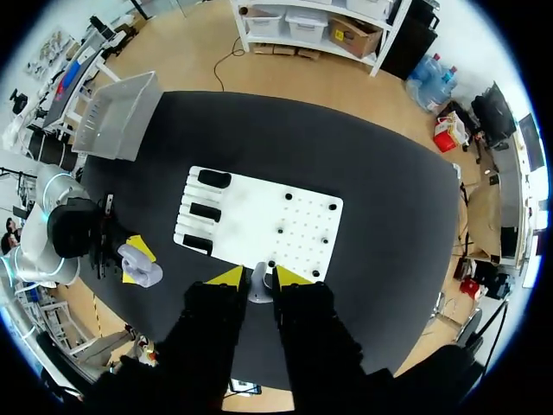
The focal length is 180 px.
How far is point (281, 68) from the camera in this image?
1.19 meters

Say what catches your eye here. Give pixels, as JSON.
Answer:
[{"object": "small pale earbud", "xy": [258, 286]}]

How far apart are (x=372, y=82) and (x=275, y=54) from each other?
871mm

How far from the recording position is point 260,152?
337 millimetres

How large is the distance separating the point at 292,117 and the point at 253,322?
0.42 m

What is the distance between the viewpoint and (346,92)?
3.673 feet

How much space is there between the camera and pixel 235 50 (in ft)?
4.12

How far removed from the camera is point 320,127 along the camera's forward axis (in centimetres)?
33.1

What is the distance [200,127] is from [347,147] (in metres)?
0.31

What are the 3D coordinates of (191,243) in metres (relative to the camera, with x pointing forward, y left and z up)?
(0.299, 0.131, -0.074)

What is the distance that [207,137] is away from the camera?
352mm

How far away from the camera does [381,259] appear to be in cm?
29.3

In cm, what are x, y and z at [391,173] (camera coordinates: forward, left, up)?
(30.7, -25.8, 5.8)

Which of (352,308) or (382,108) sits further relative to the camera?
(382,108)

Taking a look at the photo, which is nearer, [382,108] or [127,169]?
[127,169]

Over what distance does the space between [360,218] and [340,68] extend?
1491mm

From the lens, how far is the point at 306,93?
3.774 feet

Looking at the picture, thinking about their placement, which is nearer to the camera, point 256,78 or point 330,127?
point 330,127
